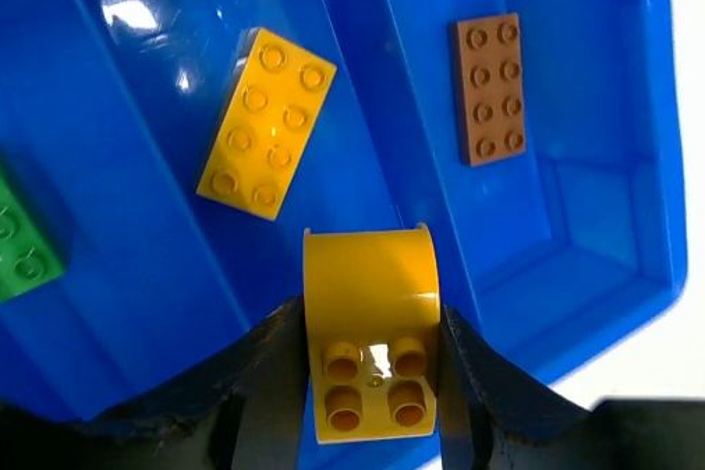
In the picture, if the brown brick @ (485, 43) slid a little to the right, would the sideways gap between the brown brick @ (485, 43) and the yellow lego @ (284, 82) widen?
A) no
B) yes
B
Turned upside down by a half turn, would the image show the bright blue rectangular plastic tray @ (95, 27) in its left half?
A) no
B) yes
A
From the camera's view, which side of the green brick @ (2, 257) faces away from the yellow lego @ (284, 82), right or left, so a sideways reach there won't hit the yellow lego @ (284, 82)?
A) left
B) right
A
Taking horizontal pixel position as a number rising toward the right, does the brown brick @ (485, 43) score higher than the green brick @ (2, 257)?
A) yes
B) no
A
